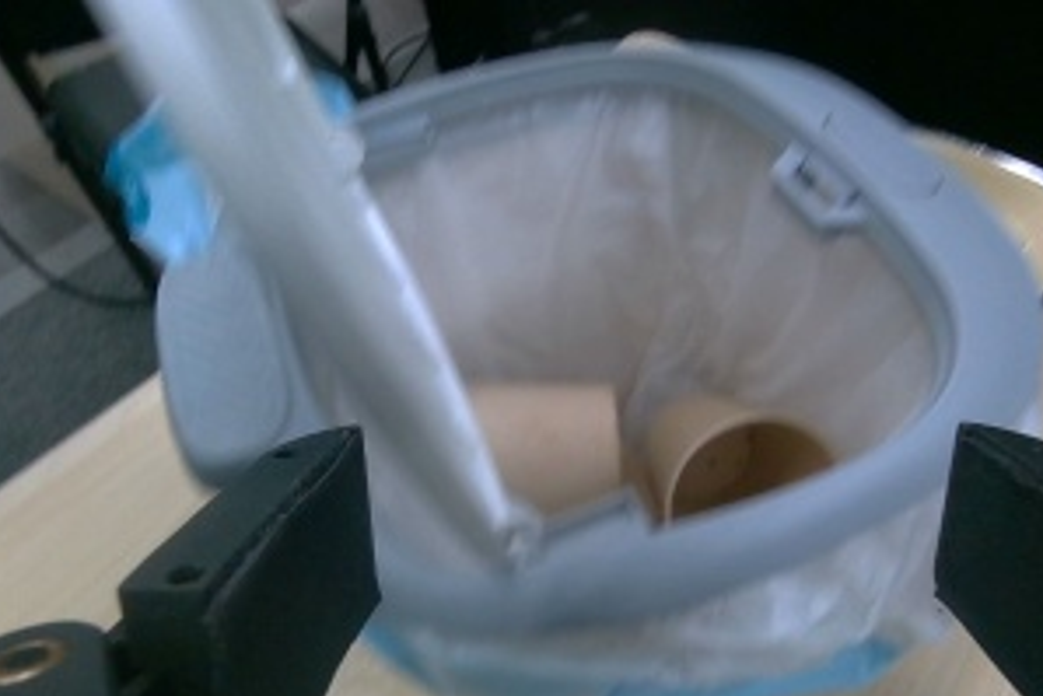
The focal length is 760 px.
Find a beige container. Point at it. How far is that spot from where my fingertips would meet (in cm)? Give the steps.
Where the fingertips would meet: pixel (646, 470), depth ≈ 11.4 cm
Beige container: pixel (726, 449), depth ≈ 32.7 cm
Forward = object depth − fingertip depth = 32.7 − 11.4 = 21.3 cm
Right of the fingertips ≈ 5.3 cm
Down from the fingertips ≈ 0.5 cm
Total distance = √(forward² + right² + down²) = √(21.3² + 5.3² + 0.5²) = 22.0 cm
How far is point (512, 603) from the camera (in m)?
0.15
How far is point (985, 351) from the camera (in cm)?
17.9
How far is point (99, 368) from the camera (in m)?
1.31
